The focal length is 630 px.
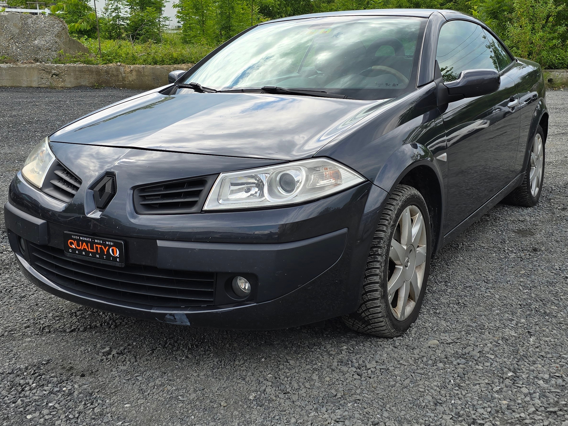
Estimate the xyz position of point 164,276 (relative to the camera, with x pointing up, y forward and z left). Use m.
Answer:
(-0.24, 2.44, 0.45)

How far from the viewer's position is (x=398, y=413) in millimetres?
2315

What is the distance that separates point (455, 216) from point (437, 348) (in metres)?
0.87

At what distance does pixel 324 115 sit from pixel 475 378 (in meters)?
1.27

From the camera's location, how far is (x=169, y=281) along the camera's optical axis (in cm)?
245

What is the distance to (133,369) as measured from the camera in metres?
2.63

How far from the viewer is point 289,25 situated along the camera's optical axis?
4.05m

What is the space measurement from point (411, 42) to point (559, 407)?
1.99m

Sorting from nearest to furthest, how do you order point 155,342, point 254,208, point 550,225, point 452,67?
point 254,208, point 155,342, point 452,67, point 550,225

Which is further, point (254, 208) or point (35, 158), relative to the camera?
point (35, 158)

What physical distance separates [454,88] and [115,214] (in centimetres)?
179

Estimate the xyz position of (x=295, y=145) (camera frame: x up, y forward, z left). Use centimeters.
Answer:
(27, 251, -4)

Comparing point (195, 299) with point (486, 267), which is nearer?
point (195, 299)

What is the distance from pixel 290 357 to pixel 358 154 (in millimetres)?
903

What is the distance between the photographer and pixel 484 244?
4.11m

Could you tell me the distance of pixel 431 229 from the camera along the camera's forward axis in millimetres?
3083

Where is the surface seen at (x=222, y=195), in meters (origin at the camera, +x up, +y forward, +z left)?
(0.07, 2.38, 0.23)

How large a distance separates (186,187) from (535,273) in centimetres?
221

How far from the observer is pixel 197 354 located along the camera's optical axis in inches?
108

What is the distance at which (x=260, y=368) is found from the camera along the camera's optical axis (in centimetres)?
263

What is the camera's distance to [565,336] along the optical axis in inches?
112

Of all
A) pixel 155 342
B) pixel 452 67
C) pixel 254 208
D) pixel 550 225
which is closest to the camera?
pixel 254 208

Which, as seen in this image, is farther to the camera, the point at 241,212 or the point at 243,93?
the point at 243,93
